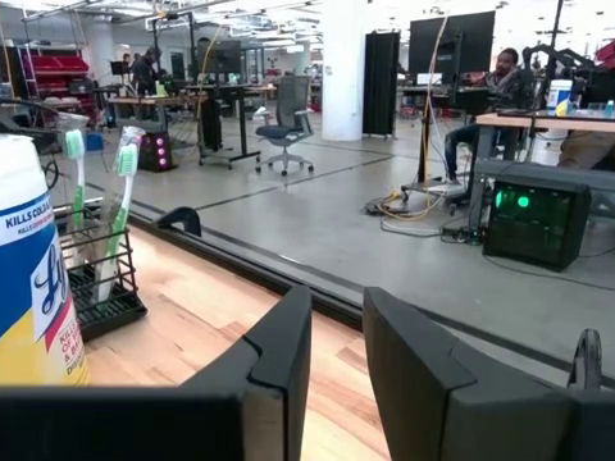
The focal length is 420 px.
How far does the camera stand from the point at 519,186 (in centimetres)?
277.8

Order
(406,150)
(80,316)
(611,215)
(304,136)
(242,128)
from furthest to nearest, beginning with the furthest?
(406,150) → (242,128) → (304,136) → (611,215) → (80,316)

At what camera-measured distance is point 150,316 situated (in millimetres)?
452

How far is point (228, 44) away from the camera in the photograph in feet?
16.028

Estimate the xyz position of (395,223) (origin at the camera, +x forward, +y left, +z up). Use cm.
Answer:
(347.7, -73.0, 5.9)

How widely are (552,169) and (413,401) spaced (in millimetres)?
3057

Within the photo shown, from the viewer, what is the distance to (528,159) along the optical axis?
3.182m

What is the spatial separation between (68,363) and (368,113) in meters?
6.245

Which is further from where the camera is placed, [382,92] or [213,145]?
[382,92]

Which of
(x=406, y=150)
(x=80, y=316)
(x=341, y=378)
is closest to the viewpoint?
(x=341, y=378)

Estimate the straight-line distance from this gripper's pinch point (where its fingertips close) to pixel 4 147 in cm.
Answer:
22.0

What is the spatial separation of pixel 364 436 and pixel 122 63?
6.172 m

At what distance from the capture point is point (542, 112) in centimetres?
286.4

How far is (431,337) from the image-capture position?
2.96 inches

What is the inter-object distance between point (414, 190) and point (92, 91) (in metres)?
4.350

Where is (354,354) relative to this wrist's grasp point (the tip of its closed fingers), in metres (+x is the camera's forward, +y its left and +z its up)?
(0.291, -0.037, -0.100)

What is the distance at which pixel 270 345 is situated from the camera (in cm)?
7.1

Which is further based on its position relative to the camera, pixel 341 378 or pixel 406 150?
pixel 406 150

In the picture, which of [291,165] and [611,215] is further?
[291,165]

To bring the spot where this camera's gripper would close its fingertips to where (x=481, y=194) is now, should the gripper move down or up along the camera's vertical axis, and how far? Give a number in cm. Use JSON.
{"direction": "up", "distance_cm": 29.9}

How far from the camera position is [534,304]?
7.598ft

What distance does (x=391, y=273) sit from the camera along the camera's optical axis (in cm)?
263.1

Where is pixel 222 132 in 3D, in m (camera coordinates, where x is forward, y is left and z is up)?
(5.628, 1.161, 1.336)

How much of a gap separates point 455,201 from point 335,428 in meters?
3.850

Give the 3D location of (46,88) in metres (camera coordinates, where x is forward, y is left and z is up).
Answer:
(5.230, 3.358, 1.824)

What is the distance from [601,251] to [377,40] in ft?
13.230

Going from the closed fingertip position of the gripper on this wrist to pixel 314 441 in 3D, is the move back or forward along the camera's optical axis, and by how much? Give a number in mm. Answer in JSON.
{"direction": "forward", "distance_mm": 191}
